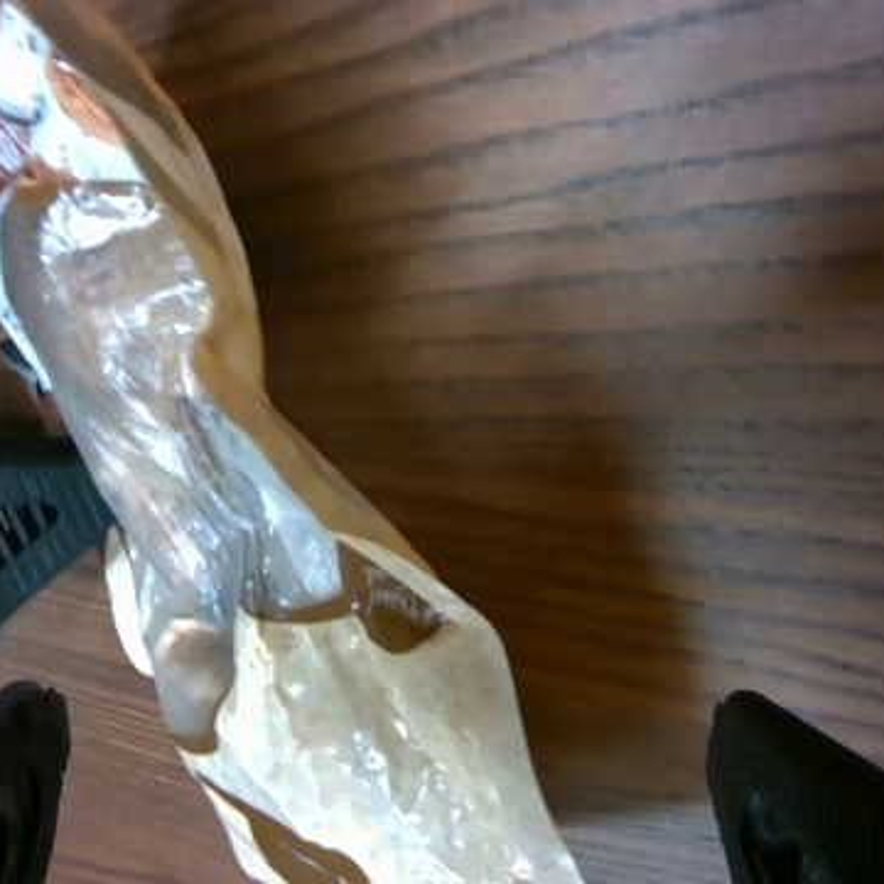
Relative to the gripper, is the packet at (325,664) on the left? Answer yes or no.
yes
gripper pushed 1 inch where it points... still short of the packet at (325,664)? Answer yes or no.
yes
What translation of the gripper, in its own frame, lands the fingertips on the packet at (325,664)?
13 mm to the left, 20 mm down, 36 mm forward
